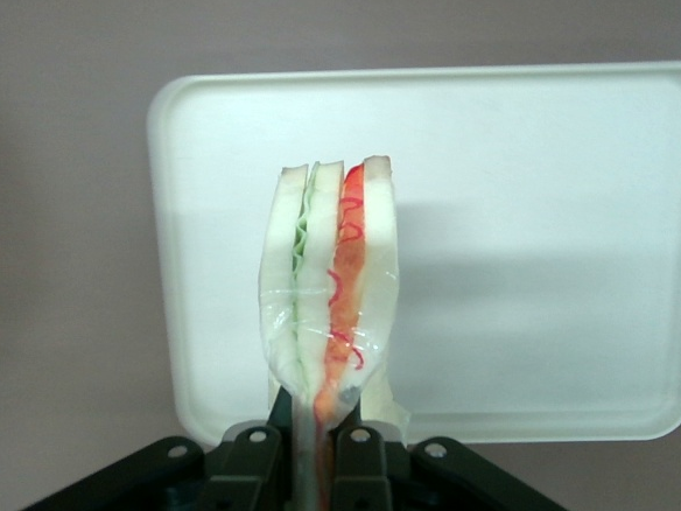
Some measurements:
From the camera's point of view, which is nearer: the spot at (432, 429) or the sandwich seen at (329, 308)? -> Pretty sure it's the sandwich seen at (329, 308).
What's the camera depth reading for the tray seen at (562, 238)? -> It's about 12.3 in away.
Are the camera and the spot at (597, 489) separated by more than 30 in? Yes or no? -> no
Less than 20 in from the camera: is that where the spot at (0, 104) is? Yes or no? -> yes
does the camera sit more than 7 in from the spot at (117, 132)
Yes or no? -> yes
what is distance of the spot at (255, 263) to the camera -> Looks like 13.0 in.
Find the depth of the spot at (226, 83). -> It's 12.2 in away.
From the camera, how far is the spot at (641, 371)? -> Close to 12.8 in.
